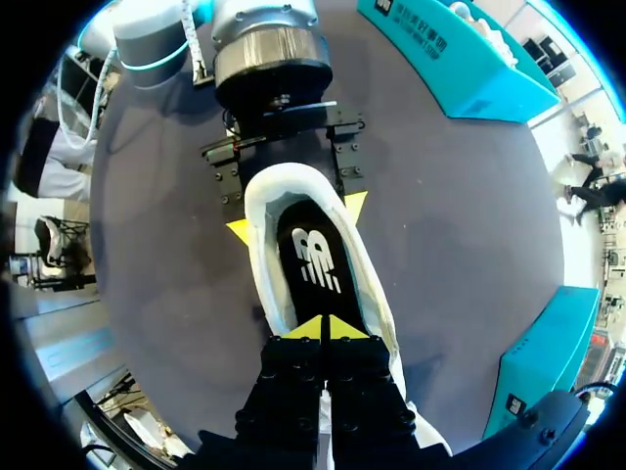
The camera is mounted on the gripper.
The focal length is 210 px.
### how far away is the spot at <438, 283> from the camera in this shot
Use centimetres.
21.6 cm

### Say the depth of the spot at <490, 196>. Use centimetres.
22.7 cm

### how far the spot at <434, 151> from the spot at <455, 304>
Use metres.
0.198 m

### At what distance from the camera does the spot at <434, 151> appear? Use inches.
8.8 in

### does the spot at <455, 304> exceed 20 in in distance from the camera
nope

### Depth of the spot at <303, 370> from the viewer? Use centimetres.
6.8 cm

